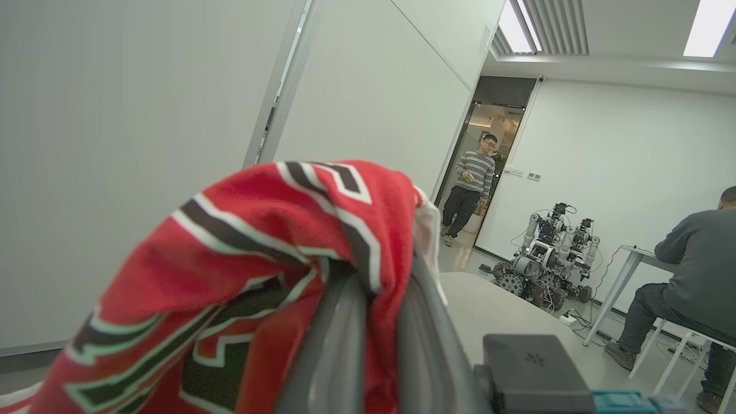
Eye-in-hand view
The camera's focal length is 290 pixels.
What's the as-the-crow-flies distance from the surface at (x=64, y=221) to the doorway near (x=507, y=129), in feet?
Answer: About 16.3 feet
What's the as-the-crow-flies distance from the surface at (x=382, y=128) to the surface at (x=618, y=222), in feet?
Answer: About 12.4 feet
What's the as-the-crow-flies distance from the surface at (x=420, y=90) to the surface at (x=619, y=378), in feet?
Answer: About 6.7 feet
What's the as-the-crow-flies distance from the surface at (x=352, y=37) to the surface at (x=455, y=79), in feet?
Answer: About 2.3 feet
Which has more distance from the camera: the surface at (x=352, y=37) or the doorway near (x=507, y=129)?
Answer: The doorway near (x=507, y=129)
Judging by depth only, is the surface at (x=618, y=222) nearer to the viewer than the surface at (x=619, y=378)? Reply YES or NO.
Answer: NO
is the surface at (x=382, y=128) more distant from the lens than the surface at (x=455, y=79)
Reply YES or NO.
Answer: NO
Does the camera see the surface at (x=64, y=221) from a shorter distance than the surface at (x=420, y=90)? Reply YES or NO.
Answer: YES
